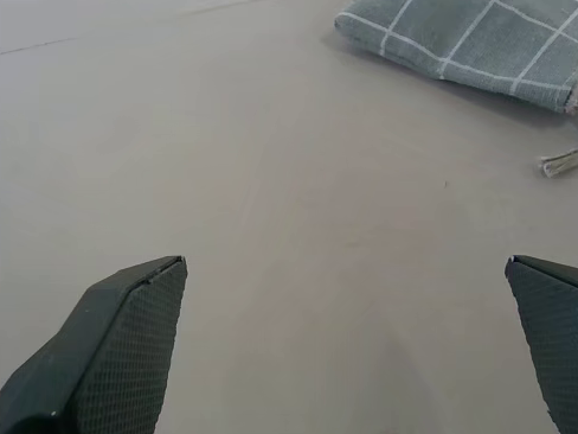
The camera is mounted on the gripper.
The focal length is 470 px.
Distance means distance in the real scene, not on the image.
**Question:** Please estimate how far the point at 429,59 lies from the point at 293,425. No need to be exact.
**Answer:** Around 179 mm

**Question:** How far back from the lens is the point at 429,59? No need to be exact.
**Answer:** Around 222 mm

**Question:** Say whether the point at 52,423 is located less than 70 mm from the camera that shot this.
**Answer:** Yes

**Question:** Give me the depth of the point at 500,10. No need to be exact.
**Answer:** Around 247 mm

**Question:** Estimate depth: the point at 146,399. No need to be exact.
**Answer:** Around 78 mm

**Question:** Looking at this photo, what's the depth of the point at 312,397? No need to be exact.
**Answer:** Around 118 mm

**Question:** What's the distance to the point at 293,425 from the camera position? No need to be exact.
**Answer:** Around 113 mm

